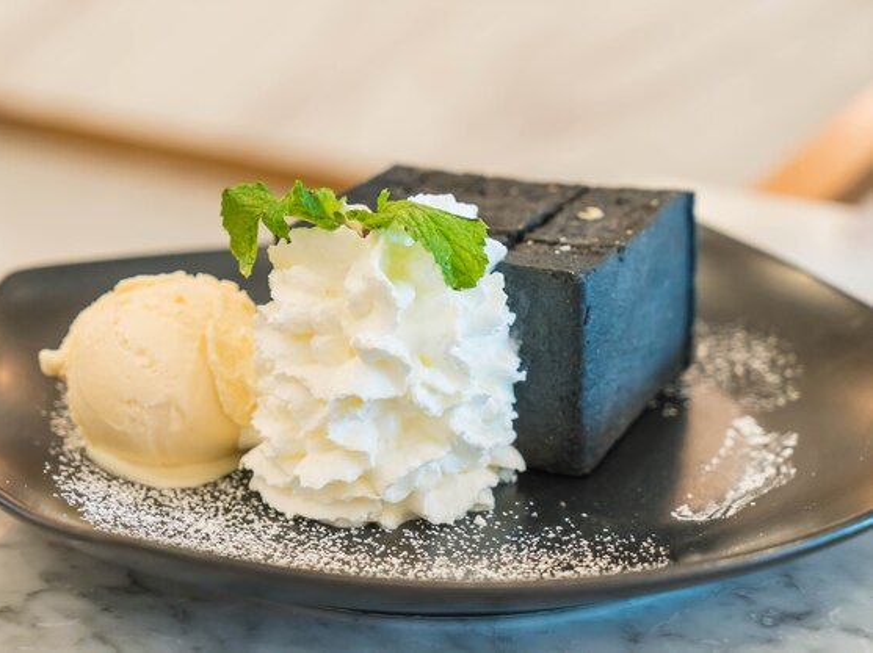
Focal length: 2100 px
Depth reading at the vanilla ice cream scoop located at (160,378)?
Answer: 533 mm or so.
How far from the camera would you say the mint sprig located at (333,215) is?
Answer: I'd estimate 504 mm.
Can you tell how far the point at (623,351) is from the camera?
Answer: The point at (623,351) sits about 557 mm away.
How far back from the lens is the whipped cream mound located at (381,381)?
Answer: Close to 501 mm.
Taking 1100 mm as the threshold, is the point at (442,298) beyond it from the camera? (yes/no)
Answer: No
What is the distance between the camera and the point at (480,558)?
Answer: The point at (480,558) sits about 493 mm away.
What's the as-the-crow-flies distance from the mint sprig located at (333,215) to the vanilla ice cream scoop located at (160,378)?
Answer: About 66 mm.
